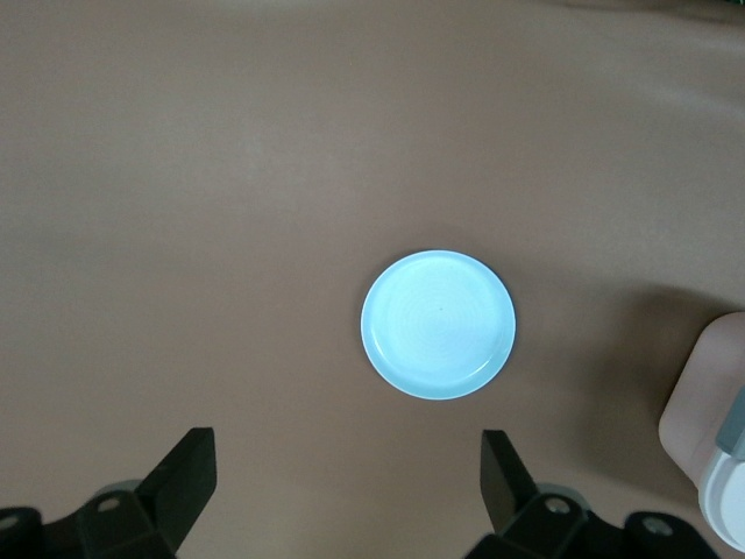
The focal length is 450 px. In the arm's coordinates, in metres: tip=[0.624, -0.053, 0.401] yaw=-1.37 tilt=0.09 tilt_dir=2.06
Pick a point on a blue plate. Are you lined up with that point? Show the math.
Blue plate: at (438, 311)
Going straight down, the gripper lands at: (396, 298)
Gap right in the image ≈ 0.052 m
Gap up in the image ≈ -0.017 m
Image right, in the arm's axes = (cos(yaw), sin(yaw)) = (cos(-1.37), sin(-1.37)) = (0.199, -0.980)
Image up, in the arm's axes = (-sin(yaw), cos(yaw)) = (0.980, 0.199)
Move = gap right × image right + gap up × image up = 0.052 × (0.199, -0.980) + (-0.017) × (0.980, 0.199) = (-0.006, -0.054) m
Target = tip + move = (0.624, -0.053) + (-0.006, -0.054) = (0.618, -0.107) m
Distance to move = √((-0.006)² + (-0.054)²) = 0.054 m
Lined up (within 0.02 m)? 0.054 ≥ 0.02, so no
